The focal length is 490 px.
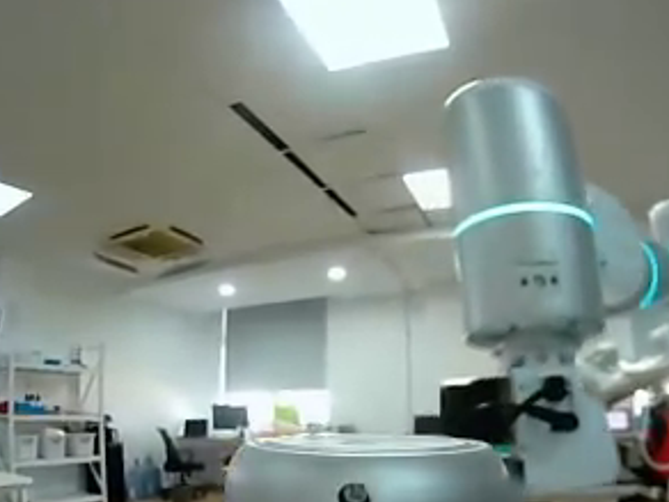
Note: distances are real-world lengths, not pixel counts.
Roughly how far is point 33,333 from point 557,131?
5.26m

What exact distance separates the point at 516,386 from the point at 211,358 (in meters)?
6.58

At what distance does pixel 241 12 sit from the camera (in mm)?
1984

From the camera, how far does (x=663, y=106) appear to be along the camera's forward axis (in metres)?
2.29

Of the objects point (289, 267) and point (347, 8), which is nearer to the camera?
point (347, 8)

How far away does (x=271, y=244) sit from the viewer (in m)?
4.67

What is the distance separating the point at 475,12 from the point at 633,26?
2.472 feet

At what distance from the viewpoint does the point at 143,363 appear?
18.093ft

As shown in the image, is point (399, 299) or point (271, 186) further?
point (399, 299)

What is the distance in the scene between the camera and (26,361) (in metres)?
3.90

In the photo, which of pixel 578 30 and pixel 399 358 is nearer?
pixel 578 30

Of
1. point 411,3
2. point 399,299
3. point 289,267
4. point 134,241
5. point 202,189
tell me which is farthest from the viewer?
point 399,299

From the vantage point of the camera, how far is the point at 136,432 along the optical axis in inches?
203.36

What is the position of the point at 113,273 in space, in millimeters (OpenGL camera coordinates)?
(-2506, -138, -5146)

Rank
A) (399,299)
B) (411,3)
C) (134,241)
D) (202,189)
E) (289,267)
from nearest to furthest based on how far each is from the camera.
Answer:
(411,3) < (202,189) < (134,241) < (289,267) < (399,299)

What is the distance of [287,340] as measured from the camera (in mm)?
5924

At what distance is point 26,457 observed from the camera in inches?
137.01

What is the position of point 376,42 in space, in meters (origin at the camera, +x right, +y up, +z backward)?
(0.169, 0.973, -2.087)

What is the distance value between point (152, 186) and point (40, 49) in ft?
5.20

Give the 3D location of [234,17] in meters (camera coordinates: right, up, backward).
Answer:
(-0.455, 1.088, -2.001)

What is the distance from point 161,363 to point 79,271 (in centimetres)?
162.1

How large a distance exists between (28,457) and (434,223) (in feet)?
13.89

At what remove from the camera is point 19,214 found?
3.50m
